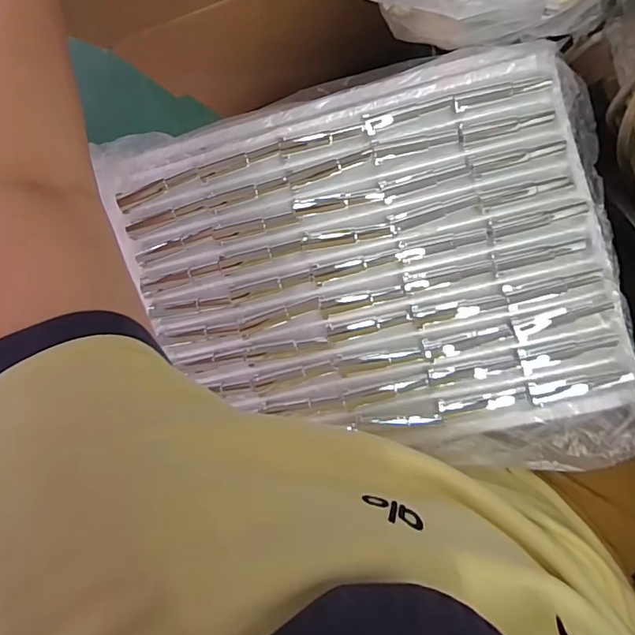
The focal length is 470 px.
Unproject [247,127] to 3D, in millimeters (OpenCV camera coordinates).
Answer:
(-68, -184, 425)

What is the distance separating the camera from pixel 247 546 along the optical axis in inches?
7.52

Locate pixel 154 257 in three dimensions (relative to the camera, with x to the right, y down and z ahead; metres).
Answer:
(-0.156, -0.059, 0.435)

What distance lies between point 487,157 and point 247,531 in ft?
1.18

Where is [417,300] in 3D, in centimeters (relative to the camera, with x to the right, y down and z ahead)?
(8.9, -2.0, 44.3)

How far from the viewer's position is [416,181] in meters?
0.42

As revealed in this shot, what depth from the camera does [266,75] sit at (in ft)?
2.54

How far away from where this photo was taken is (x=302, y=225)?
0.43m

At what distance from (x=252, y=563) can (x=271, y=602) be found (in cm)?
1.3

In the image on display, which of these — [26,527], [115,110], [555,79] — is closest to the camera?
[26,527]

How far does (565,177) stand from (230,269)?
0.31 meters

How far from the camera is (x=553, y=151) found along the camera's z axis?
0.41 metres

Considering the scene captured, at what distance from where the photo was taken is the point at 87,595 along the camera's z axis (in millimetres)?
159

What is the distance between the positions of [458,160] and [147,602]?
38.5 cm

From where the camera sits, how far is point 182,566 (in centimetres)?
17.4

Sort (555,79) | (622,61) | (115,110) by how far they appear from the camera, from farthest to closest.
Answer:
(115,110) → (555,79) → (622,61)

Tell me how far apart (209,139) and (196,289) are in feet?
0.48

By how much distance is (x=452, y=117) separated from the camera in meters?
0.41

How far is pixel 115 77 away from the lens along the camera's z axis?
3.413ft

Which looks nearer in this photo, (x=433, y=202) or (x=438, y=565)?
(x=438, y=565)

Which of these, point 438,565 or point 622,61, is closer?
point 438,565

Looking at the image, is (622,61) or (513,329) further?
(513,329)

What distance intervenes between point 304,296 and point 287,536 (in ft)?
0.86
